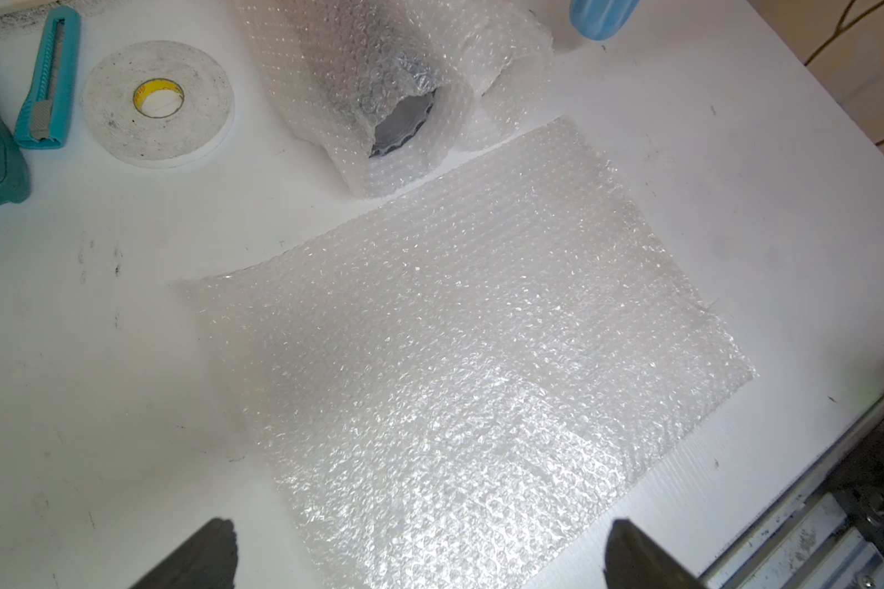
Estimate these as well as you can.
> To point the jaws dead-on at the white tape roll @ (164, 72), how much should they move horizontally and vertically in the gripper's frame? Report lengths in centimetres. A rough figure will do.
You'd move 23 cm left and 13 cm up.
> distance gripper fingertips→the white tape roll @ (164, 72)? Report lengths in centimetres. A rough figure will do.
roughly 43 cm
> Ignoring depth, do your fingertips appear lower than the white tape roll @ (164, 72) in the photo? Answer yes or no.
Yes.
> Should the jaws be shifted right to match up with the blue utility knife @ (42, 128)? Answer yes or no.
no
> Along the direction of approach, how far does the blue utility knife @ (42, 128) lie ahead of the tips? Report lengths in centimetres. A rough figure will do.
Around 28 cm forward.
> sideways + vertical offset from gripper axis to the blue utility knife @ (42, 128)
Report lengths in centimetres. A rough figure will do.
Move 31 cm left and 9 cm up.
